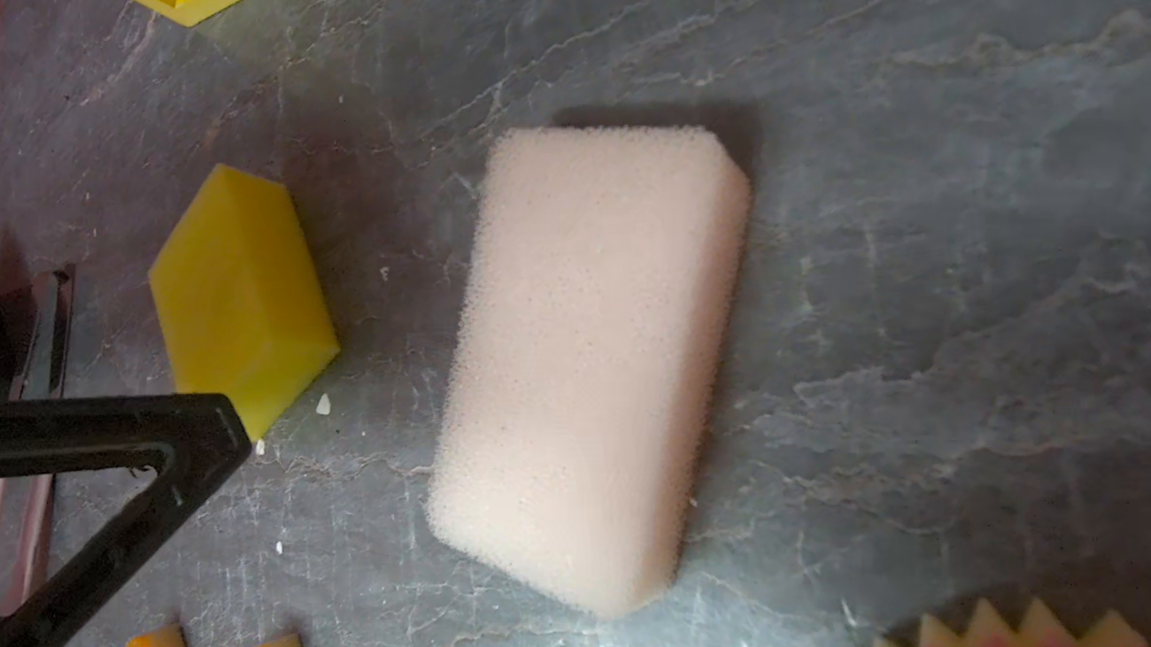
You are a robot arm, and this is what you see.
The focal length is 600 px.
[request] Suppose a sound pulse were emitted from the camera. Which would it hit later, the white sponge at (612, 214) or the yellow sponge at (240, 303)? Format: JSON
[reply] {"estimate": "the yellow sponge"}
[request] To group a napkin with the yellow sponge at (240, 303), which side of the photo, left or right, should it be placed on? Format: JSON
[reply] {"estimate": "left"}
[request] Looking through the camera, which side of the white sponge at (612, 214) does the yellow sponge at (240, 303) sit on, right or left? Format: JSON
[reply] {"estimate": "left"}
